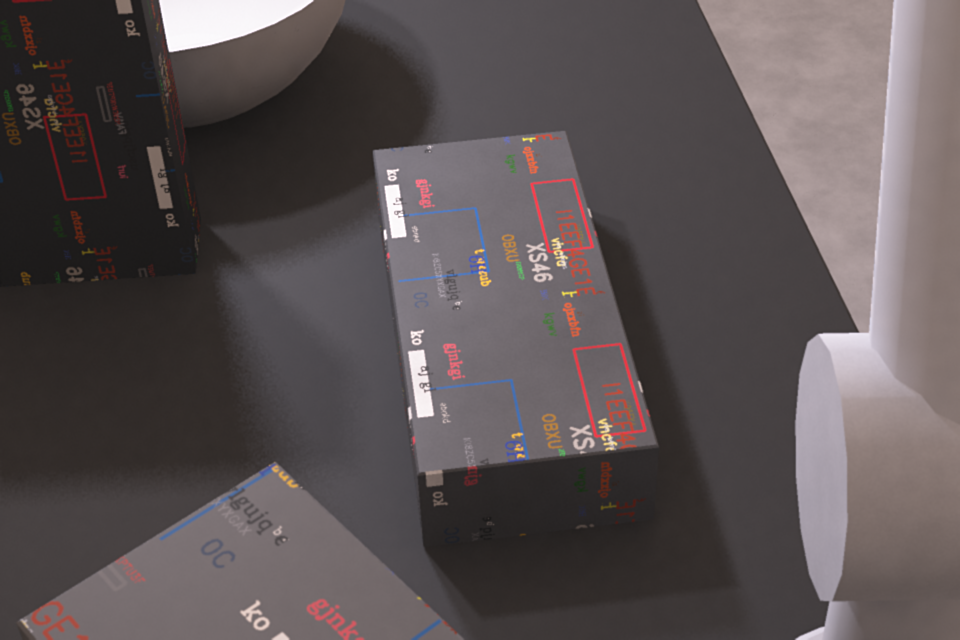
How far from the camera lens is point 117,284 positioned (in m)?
0.69

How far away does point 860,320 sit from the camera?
1.91 meters

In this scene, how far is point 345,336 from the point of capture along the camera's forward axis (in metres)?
0.66

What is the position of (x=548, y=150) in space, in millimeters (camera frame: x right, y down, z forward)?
(29, -73, 682)

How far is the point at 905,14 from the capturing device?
0.34 metres

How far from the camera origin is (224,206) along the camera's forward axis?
725 millimetres

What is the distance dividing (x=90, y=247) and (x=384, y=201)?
129 millimetres

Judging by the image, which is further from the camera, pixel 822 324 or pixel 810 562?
pixel 822 324

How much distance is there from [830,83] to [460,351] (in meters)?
1.79

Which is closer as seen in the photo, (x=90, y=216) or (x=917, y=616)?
(x=917, y=616)

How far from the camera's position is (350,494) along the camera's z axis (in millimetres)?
595

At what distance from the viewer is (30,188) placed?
65.2 cm

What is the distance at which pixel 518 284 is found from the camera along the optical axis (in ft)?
2.03

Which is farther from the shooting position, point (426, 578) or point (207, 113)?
point (207, 113)

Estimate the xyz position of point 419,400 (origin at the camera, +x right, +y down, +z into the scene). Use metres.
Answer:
(-0.022, 0.029, 0.574)

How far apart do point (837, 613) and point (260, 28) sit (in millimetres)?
390

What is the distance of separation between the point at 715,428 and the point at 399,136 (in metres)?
0.23

